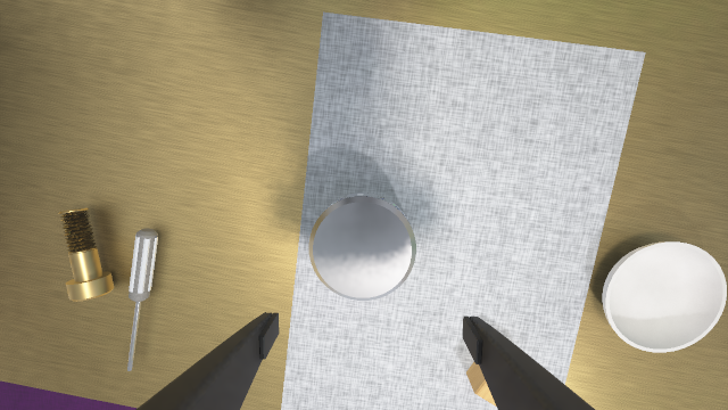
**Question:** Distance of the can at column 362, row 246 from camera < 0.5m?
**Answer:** Yes.

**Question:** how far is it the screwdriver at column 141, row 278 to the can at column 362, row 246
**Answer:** Roughly 0.198m.

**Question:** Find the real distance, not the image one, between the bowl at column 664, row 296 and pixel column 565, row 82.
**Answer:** Roughly 0.202m.

